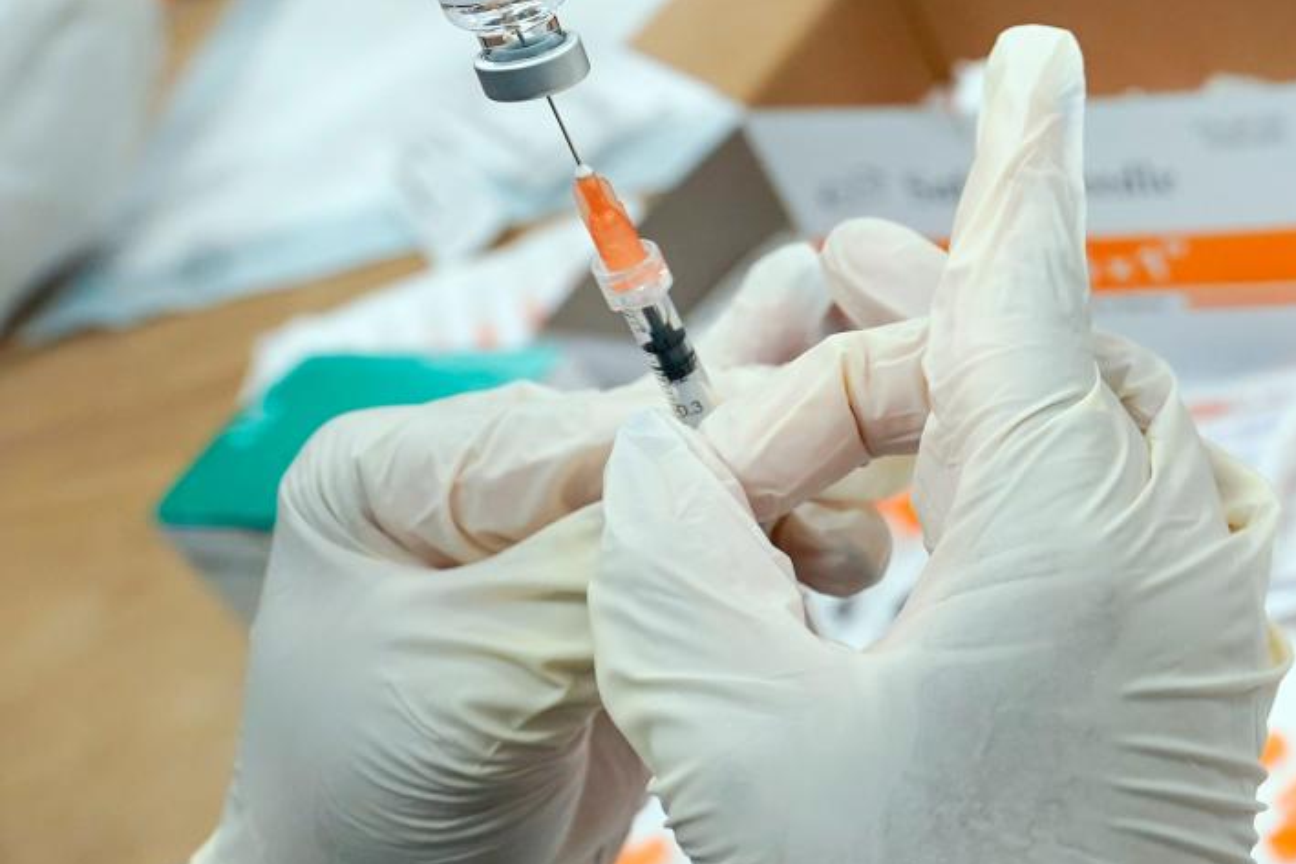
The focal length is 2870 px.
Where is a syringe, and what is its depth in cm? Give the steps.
Position in the image: (642, 296)
Edges: (580, 165), (701, 419)
Apparent span = √((701 - 580)² + (419 - 165)²) = 281 px
True span ≈ 3.4 cm
Depth = focal length · true span / apparent span = 2870 · 3.4 / 281 = 34.7 cm
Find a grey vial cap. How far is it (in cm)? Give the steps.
Position in the image: (532, 68)
Edges: (479, 79), (589, 59)
Apparent span = √((589 - 479)² + (79 - 59)²) = 112 px
True span ≈ 1.3 cm
Depth = focal length · true span / apparent span = 2870 · 1.3 / 112 = 33.3 cm
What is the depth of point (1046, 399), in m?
0.330
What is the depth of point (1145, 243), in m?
0.492
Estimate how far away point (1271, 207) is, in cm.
47.5
